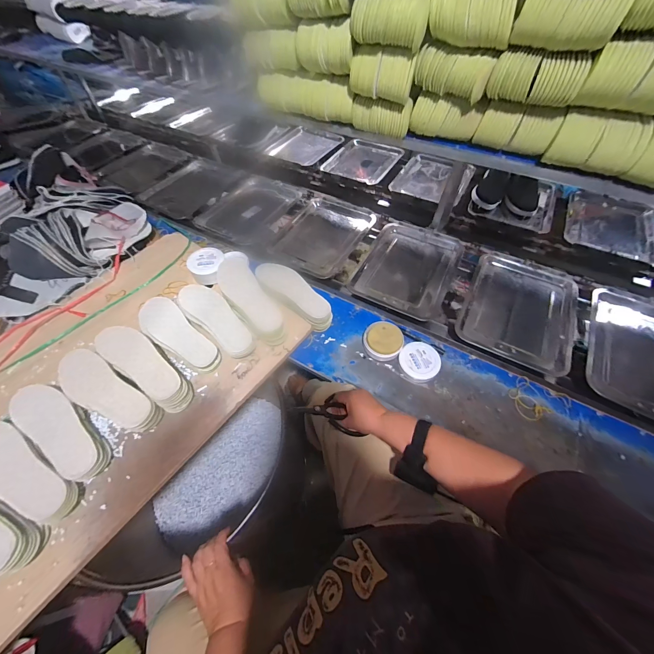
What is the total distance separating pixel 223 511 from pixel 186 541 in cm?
17.3

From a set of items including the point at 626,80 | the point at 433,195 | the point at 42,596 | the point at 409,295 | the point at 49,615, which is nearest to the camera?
the point at 626,80

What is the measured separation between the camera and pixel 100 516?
0.535 meters

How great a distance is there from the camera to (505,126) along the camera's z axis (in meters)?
0.549

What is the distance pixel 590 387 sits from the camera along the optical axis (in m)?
0.666

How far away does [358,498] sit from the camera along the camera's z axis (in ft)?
1.826

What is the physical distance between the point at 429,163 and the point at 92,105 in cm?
193.2

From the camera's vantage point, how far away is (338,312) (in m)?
0.860

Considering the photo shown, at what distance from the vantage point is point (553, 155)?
0.528 metres

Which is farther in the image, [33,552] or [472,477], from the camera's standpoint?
[33,552]

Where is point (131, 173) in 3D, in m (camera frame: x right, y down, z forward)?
(-1.067, -0.837, 1.563)

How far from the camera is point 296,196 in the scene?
1.080 m

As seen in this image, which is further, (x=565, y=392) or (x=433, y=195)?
(x=433, y=195)

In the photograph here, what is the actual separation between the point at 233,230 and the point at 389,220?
0.548m

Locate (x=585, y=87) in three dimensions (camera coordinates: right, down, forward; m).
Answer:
(0.405, -0.375, 0.450)

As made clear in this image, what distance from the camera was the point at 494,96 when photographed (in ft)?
1.685

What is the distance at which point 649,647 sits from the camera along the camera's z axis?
149 millimetres

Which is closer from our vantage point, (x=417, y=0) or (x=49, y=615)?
(x=417, y=0)

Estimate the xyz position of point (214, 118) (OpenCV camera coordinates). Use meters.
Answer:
(-0.619, -1.144, 1.571)

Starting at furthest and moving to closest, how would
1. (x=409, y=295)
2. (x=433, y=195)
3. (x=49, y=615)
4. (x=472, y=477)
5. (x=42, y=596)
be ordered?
(x=409, y=295) → (x=433, y=195) → (x=49, y=615) → (x=42, y=596) → (x=472, y=477)

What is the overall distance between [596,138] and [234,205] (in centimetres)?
97.2

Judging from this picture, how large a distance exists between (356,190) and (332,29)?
619 mm

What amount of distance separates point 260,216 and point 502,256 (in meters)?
0.810
